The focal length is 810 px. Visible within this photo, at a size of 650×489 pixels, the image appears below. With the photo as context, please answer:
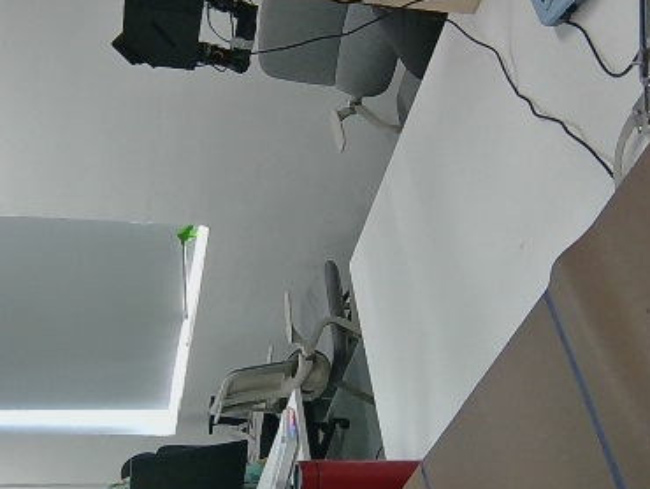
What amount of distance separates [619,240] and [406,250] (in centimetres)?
80.0

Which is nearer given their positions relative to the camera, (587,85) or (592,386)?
(592,386)

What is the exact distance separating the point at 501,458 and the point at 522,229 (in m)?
0.338

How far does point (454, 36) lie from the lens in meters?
1.393

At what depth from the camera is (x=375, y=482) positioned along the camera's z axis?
53.16 inches

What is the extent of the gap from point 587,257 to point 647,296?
3.71 inches

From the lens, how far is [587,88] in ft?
3.306

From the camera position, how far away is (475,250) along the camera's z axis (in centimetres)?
127.5

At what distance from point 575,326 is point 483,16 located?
64.3 centimetres

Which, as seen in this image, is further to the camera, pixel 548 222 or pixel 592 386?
pixel 548 222

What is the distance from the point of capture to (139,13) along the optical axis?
1230 millimetres

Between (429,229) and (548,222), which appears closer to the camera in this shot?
(548,222)

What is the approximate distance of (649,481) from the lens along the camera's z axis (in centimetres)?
69.3

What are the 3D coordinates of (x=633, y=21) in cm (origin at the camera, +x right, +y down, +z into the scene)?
(33.7, -24.3, 92.8)

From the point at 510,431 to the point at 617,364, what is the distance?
213 millimetres

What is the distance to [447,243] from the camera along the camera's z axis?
137.0 cm

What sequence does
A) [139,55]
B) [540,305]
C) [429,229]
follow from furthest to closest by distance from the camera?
1. [429,229]
2. [139,55]
3. [540,305]

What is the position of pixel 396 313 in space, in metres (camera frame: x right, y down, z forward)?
(0.137, 0.135, 1.585)

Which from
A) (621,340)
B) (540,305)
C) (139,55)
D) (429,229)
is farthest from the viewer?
(429,229)

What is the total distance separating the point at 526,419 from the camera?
890 mm

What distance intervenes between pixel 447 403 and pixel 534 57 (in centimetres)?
55.7

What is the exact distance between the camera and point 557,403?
2.740ft

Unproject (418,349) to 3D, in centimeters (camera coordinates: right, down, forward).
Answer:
(16.7, 18.7, 145.9)
